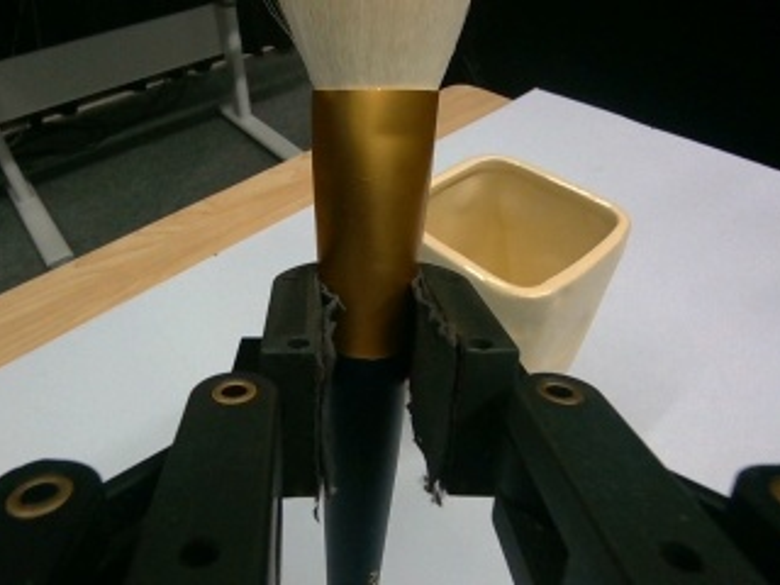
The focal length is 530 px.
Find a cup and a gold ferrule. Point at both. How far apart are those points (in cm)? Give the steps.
Cup: at (522, 232), depth ≈ 27.3 cm
Gold ferrule: at (371, 123), depth ≈ 7.6 cm
Offset in the image plane ≈ 9.9 cm
Depth offset = 27.3 − 7.6 = 19.7 cm
Distance = √(offset in the image plane² + depth offset²) = √(9.9² + 19.7²) = 22.0 cm
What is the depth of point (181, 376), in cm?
31.6
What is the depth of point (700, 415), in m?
0.28
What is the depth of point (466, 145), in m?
0.49
